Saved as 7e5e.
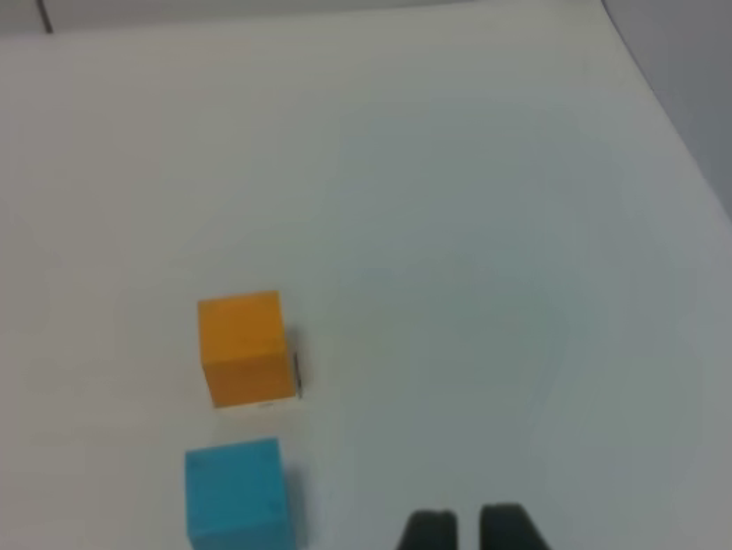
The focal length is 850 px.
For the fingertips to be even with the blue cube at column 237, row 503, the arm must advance 8.2 inches.
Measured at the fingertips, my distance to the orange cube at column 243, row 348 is 12.1 inches.
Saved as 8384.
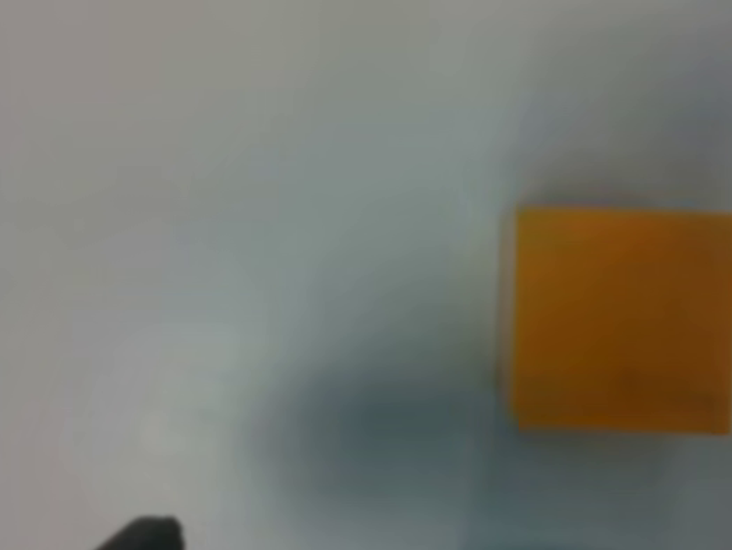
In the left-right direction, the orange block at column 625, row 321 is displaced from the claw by 1.3 inches right.
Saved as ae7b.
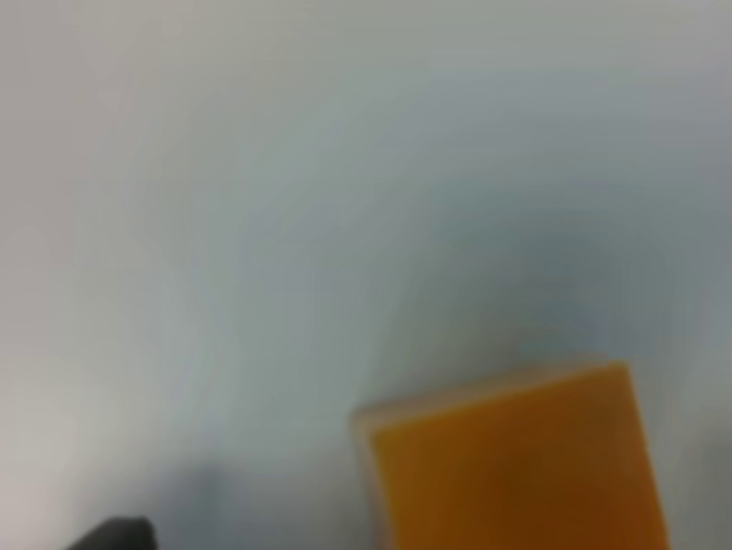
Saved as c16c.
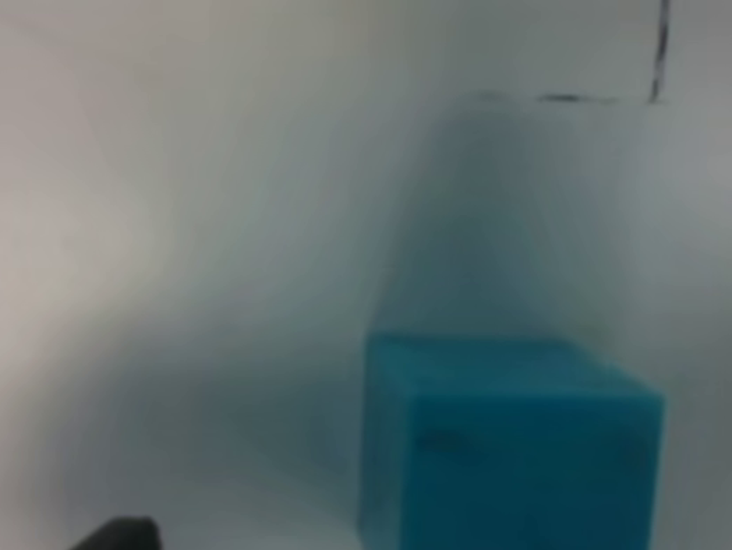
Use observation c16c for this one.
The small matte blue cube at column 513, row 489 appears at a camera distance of 4.9 inches.
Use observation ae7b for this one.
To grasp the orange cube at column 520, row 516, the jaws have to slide right.
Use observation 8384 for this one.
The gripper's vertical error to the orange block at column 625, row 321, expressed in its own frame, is 0.7 inches up.
